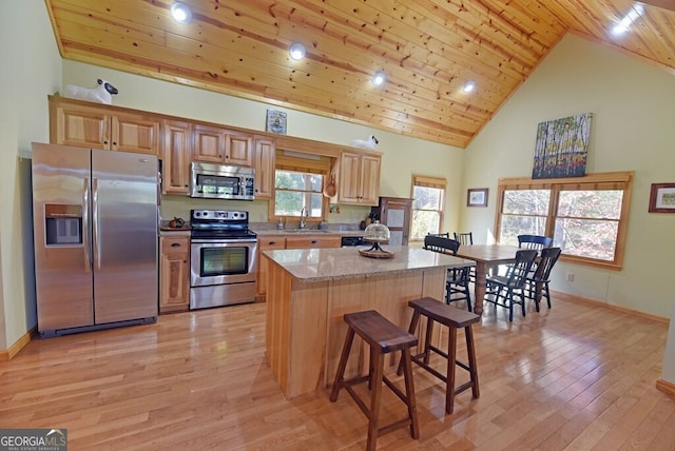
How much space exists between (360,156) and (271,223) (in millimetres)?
1772

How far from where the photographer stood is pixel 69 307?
2.68 m

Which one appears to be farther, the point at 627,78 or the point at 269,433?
the point at 627,78

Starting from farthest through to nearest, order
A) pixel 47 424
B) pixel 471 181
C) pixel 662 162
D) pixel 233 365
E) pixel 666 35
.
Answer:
pixel 471 181 > pixel 662 162 > pixel 666 35 > pixel 233 365 > pixel 47 424

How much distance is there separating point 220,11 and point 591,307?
19.9 feet

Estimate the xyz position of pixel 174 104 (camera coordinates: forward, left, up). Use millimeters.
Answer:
(3689, 2057, 1525)

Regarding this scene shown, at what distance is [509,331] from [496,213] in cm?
302

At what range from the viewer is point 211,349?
2592 mm

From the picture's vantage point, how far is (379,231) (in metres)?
2.48

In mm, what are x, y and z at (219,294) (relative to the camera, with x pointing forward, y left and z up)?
(3566, 1435, -843)

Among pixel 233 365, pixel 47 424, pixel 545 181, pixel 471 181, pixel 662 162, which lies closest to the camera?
pixel 47 424

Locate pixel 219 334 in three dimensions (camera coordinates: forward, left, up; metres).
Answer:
(2.88, 1.16, -1.08)

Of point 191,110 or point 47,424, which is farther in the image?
point 191,110

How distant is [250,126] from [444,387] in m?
3.85

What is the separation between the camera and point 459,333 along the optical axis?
322 cm

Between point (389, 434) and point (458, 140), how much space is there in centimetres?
577

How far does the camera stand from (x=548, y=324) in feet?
11.5

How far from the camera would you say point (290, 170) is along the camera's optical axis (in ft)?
14.9

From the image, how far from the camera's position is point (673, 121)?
3666mm

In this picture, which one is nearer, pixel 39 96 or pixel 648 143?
pixel 39 96

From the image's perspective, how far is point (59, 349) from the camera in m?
2.48

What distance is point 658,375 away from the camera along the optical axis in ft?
8.04

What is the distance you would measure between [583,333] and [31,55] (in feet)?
19.7
